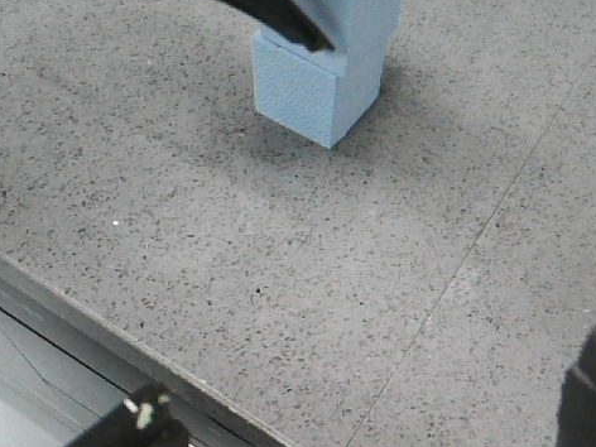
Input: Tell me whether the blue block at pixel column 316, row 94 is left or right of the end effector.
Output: left
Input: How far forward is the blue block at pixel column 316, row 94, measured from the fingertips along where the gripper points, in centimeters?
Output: 28.0 cm
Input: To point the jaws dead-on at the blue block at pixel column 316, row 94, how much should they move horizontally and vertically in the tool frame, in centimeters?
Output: 2.9 cm to the left and 3.0 cm up
